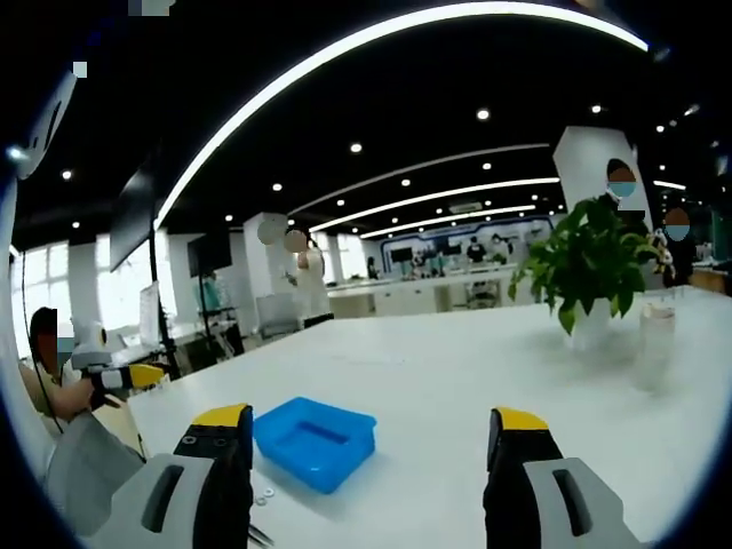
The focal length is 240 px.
Depth reading at the spot at column 445, row 302? (Unit: m)
Answer:
3.10
I want the one farther from the camera, the spot at column 166, row 296 or the spot at column 493, row 222.
Answer:
spot at column 493, row 222
Tell me if the spot at column 246, row 230 is nearer to the camera than 6 m.
Answer:
Yes
For this image, is the camera closer to the spot at column 392, row 492 or not, when compared with the spot at column 479, row 184?
Answer:
Yes
Need depth of the spot at column 462, row 358 from the camera. (Unit: m)
Answer:
0.56
I need the actual distance from the spot at column 479, row 184 to the spot at column 462, row 358, not the on-screen one. (Unit: m)
Answer:
4.44
